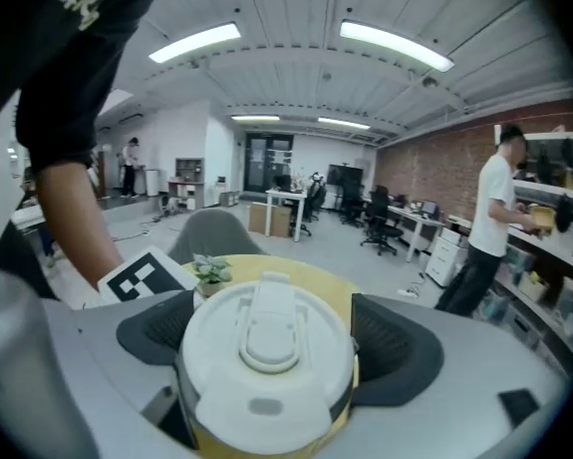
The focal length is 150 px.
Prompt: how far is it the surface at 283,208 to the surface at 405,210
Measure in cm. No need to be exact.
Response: approximately 265 centimeters

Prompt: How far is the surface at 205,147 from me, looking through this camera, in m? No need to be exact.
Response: approximately 2.95 meters

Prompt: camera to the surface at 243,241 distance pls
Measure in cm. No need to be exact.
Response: approximately 75 centimeters

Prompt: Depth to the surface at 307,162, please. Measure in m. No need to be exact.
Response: approximately 4.84 meters

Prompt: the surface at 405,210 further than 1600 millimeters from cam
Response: yep

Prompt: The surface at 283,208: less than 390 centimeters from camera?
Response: yep

